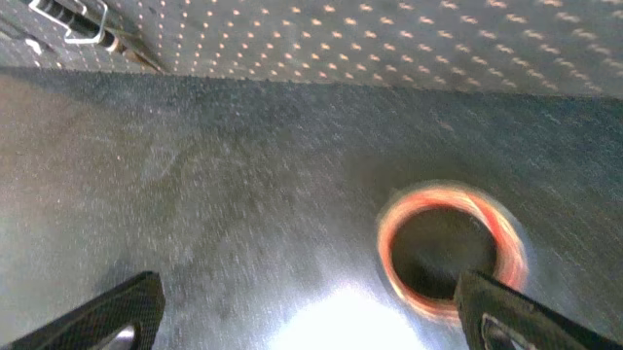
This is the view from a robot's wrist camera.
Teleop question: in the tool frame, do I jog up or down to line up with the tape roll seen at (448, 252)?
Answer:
down
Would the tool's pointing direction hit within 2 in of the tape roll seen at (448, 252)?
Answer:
no
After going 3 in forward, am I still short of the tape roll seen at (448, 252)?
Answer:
yes
